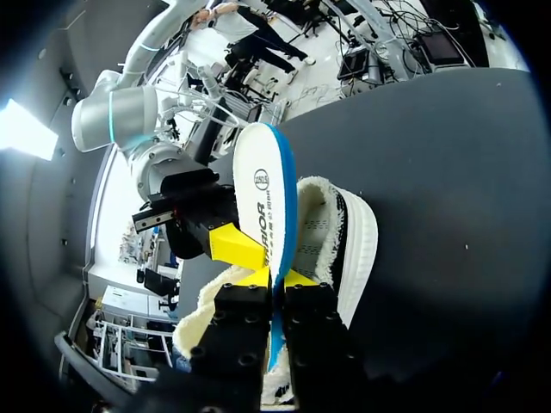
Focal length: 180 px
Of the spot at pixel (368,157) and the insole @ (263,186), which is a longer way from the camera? spot at pixel (368,157)
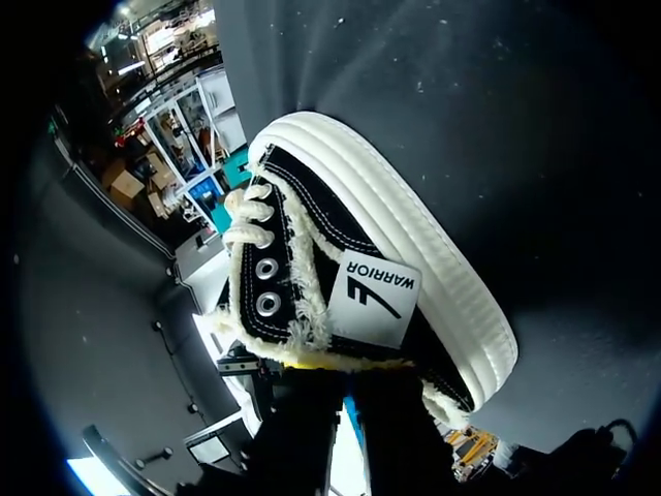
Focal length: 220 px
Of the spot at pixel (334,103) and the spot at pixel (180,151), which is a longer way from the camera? spot at pixel (180,151)
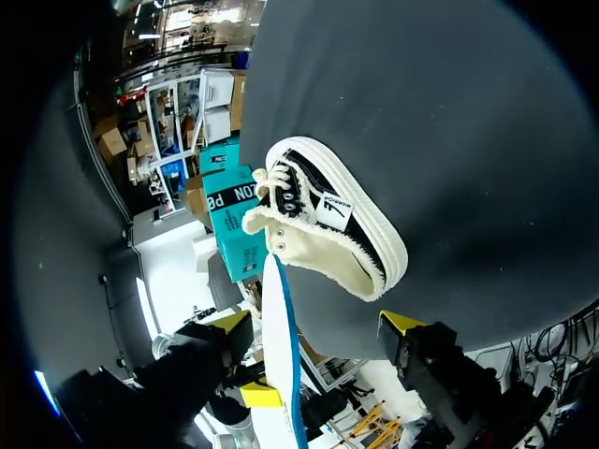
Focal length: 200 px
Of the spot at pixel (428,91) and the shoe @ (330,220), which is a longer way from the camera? shoe @ (330,220)
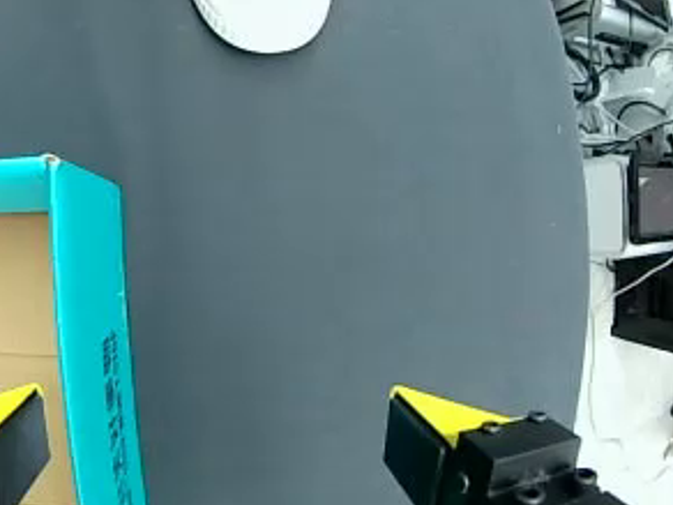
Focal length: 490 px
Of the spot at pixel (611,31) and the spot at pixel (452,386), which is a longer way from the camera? spot at pixel (611,31)
